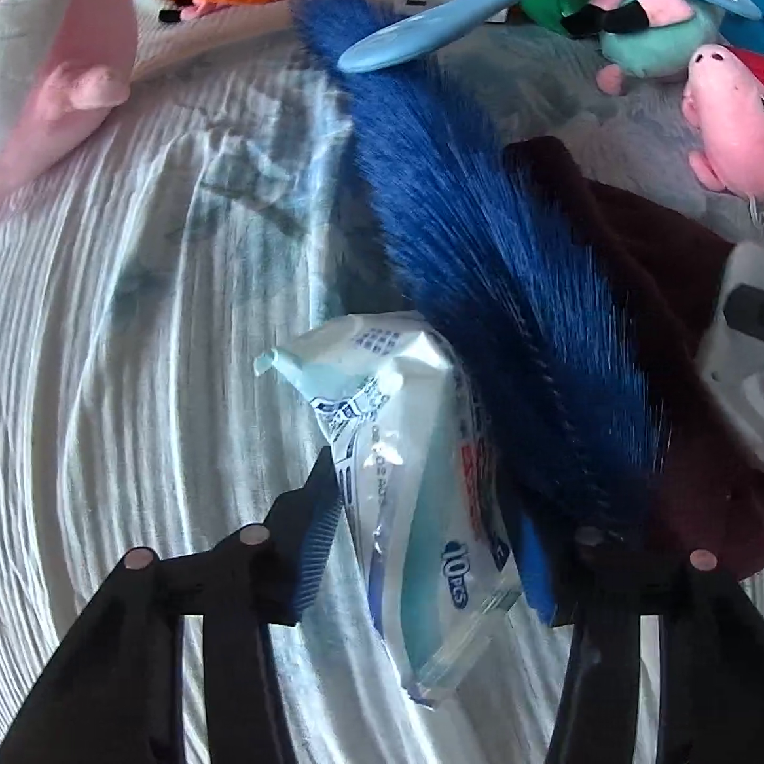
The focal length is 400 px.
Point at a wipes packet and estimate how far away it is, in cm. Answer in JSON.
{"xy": [418, 470], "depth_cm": 8.0}
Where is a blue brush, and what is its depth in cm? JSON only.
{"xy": [483, 253], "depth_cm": 10.7}
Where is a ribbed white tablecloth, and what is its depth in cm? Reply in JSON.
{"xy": [90, 338], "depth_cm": 13.0}
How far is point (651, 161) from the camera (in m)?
0.198
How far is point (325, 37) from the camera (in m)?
0.154
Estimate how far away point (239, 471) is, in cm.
12.4
